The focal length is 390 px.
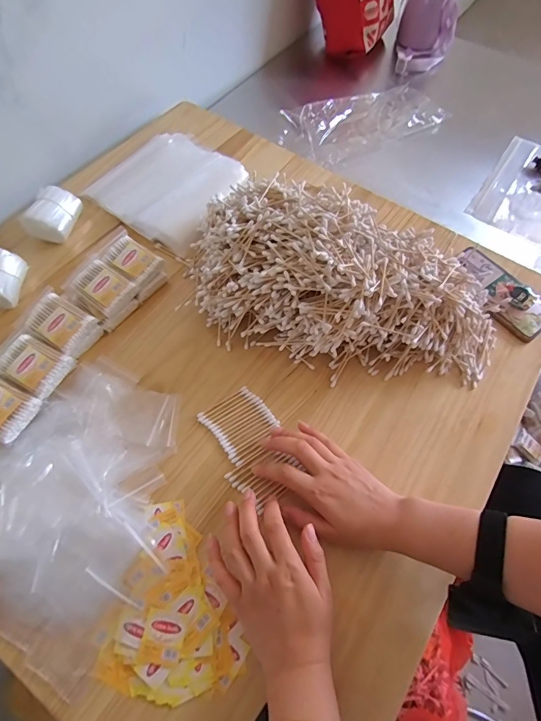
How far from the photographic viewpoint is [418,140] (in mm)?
849

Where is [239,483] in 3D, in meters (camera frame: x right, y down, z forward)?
(-0.034, 0.138, 0.438)

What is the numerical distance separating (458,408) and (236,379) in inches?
11.13

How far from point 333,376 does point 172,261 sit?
0.955ft

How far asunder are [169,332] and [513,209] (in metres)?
0.687

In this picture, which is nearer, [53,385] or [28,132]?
[53,385]

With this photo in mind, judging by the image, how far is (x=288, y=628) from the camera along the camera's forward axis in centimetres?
34.3

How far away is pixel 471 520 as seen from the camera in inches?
14.22

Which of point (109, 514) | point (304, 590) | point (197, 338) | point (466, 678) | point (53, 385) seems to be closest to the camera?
point (304, 590)

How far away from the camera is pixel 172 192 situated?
0.649 m

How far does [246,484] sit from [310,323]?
7.87 inches

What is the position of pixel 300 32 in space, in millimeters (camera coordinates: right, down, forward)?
(77, -853, 1021)

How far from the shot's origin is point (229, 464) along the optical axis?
0.449 m

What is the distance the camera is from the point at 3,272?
1.710 ft

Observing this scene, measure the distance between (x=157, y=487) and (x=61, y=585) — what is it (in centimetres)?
12.2

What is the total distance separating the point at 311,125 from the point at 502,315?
0.579 metres

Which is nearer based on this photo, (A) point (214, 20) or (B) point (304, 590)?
(B) point (304, 590)

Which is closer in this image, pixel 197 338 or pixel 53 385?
pixel 53 385

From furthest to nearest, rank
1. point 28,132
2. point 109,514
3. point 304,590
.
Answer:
point 28,132, point 109,514, point 304,590

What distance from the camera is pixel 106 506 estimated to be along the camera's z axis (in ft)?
1.338

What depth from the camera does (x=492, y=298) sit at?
55.2 centimetres

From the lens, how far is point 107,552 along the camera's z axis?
0.397 metres

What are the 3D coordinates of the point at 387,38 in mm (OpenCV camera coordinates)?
(322, -883, 1075)
